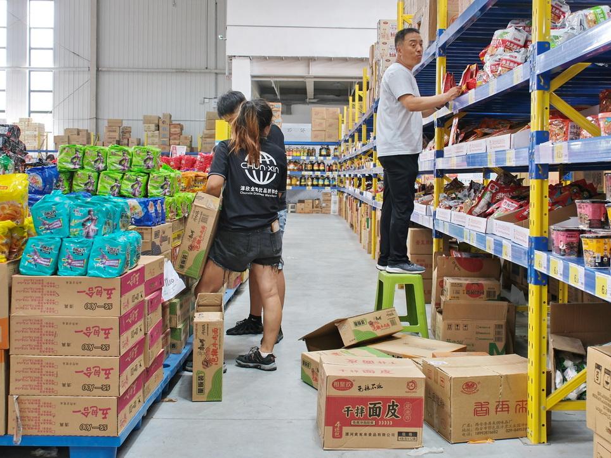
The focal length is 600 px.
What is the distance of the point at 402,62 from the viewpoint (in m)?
3.87

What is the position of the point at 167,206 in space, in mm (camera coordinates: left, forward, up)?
(865, 3716, 141)

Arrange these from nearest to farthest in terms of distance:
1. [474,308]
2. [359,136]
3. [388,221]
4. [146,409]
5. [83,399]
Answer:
[83,399] < [146,409] < [474,308] < [388,221] < [359,136]

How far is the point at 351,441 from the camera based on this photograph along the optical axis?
2379 millimetres

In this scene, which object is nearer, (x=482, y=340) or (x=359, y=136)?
(x=482, y=340)

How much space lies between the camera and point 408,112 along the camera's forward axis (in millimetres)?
3801

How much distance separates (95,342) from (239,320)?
7.96ft

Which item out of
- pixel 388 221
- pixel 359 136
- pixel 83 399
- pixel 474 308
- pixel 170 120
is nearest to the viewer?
pixel 83 399

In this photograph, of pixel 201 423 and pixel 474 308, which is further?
pixel 474 308

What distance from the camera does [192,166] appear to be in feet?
19.2

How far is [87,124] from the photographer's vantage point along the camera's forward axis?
21.3m

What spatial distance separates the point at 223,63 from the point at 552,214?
20271 mm

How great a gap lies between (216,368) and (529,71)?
193 centimetres

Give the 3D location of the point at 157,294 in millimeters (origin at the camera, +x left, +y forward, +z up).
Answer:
(688, 2738, -301)

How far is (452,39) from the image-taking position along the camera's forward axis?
3.82 m

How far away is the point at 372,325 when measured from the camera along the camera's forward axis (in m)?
3.22

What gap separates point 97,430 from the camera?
2.17 m

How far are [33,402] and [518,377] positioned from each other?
1915mm

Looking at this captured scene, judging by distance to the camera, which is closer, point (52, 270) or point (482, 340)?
point (52, 270)

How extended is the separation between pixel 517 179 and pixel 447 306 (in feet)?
3.28

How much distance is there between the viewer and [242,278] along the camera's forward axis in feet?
19.5

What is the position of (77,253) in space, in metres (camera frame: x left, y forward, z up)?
(0.85, 2.20, -0.09)

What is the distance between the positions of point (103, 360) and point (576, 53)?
201 centimetres
